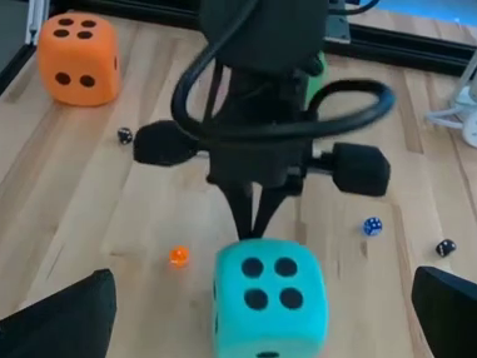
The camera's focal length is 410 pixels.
Q: by how far is the teal die located at (271, 299) above or below the gripper axis in the wrist cam image
[inches]
A: Moving 3.4 inches down aligns it.
